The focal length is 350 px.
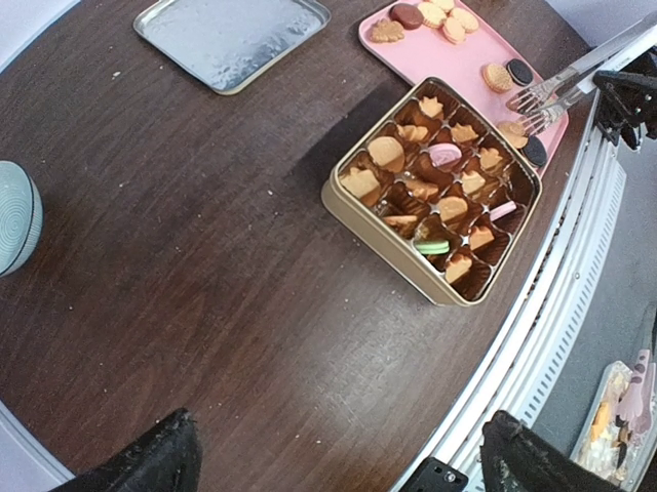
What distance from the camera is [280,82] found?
344mm

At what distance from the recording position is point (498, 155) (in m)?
0.344

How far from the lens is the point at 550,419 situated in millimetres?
367

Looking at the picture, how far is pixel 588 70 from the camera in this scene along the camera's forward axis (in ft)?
0.899

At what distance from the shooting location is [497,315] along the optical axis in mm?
367

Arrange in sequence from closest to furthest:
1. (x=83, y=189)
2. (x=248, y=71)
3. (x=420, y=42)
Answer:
(x=83, y=189) → (x=248, y=71) → (x=420, y=42)

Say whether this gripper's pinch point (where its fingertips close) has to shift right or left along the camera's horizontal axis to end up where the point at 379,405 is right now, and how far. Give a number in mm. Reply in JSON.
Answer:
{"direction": "right", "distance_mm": 41}

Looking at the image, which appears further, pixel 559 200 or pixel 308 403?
pixel 559 200

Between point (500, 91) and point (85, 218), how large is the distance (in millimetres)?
531

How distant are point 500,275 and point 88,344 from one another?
44.7 centimetres

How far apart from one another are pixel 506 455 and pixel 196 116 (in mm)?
367

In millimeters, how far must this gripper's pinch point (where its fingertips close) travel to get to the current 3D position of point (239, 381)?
231

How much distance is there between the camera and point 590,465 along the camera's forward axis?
353mm

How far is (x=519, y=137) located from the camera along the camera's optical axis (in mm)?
394

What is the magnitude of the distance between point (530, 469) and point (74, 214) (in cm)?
38.7

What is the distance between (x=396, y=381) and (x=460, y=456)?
13.1 centimetres

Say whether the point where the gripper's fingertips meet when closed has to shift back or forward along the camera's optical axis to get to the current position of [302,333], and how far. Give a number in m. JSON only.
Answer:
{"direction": "forward", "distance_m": 0.222}

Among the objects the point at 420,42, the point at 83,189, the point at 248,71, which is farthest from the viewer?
the point at 420,42

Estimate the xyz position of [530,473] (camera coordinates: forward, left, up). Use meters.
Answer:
(0.063, -0.046, -0.052)

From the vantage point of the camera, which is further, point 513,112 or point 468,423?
point 513,112

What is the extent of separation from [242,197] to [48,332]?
24.5 cm

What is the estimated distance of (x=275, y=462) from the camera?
0.291 m

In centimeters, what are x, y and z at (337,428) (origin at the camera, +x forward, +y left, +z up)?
(30.9, 0.0, -16.8)

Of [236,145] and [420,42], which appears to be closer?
[236,145]

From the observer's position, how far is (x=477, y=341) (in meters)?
0.357

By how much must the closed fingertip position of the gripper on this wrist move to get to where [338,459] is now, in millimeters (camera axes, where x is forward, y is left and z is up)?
(212, 0, -150)

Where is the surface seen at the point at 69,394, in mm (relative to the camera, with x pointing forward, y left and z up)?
(252, 264, -136)
